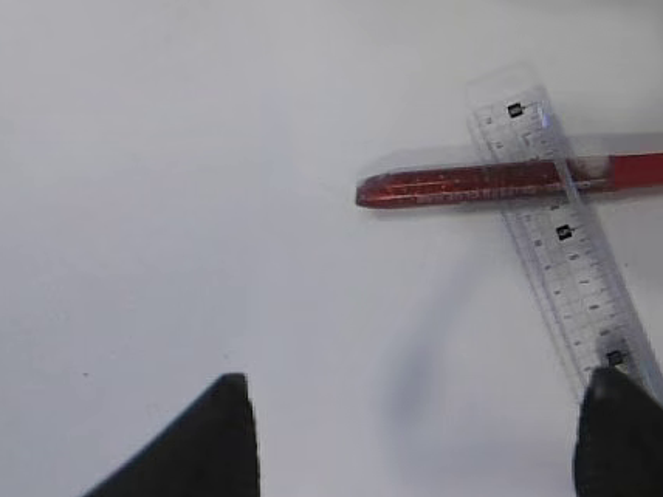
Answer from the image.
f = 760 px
State the lateral offset of the red glitter glue pen at [525, 177] with respect to the gripper tips. (Unit: cm) Leave out the unit. Use signs: + is right.
Answer: 4.7
How far past the fingertips, in the pointing direction, is the red glitter glue pen at [525, 177], in cm? Leave out the unit.
Answer: 17.0
